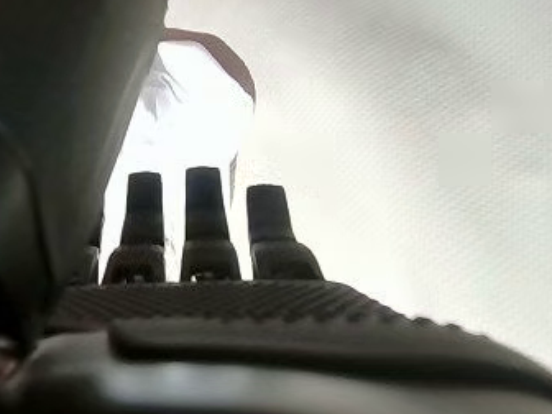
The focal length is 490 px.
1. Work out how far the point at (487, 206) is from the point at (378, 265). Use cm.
roughly 6 centimeters
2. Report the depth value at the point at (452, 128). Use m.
roughly 0.32 meters
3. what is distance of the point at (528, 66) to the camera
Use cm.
roughly 33 centimeters
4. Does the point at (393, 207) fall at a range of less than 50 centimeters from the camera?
yes
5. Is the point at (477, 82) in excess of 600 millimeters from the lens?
no
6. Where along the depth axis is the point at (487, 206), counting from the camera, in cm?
roughly 31 centimeters
